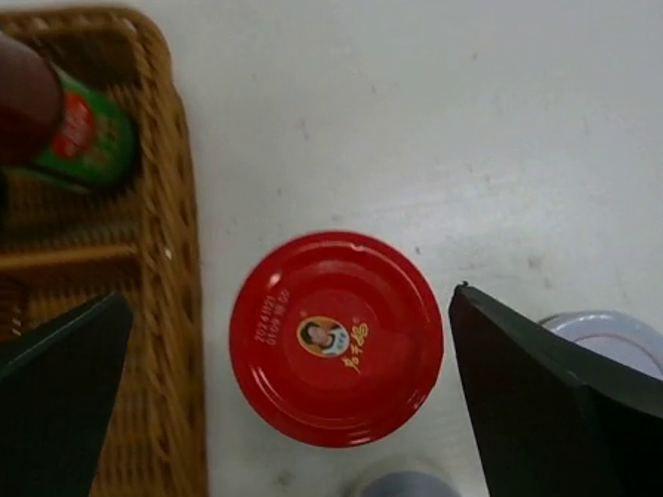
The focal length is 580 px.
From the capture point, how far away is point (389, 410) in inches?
6.92

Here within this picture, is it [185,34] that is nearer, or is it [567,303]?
[567,303]

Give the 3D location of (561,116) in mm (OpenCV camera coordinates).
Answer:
(128, -74, 326)

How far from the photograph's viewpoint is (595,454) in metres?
0.078

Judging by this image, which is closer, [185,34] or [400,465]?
[400,465]

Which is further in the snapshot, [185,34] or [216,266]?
[185,34]

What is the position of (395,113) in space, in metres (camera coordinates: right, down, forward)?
(0.036, -0.077, 0.330)

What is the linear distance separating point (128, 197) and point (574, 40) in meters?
0.269

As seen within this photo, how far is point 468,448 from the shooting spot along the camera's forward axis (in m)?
0.300

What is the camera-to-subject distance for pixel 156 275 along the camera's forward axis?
0.854 feet

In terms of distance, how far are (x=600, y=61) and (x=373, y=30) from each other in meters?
0.130

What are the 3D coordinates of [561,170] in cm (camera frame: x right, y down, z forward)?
(12.5, -4.3, 32.1)

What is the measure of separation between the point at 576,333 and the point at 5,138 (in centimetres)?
22.8

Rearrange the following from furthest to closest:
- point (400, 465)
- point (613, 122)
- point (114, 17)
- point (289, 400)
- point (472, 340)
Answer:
point (613, 122)
point (400, 465)
point (114, 17)
point (289, 400)
point (472, 340)

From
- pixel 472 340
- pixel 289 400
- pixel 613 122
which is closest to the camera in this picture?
pixel 472 340

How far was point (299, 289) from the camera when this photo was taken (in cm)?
18.2

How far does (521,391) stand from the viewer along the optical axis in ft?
0.340

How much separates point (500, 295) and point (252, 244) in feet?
0.446

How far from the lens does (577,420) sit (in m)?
0.083

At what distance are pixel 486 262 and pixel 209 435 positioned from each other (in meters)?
0.172

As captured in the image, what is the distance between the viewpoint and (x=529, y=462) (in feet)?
0.335

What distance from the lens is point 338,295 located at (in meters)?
0.181

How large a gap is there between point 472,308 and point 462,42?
0.246m
